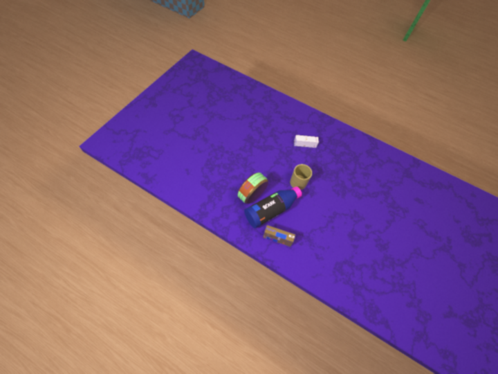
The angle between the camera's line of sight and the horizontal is 61 degrees.
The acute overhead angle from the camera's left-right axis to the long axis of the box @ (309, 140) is 3 degrees.
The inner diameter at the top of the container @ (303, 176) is 43 mm.
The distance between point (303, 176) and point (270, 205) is 162 mm.
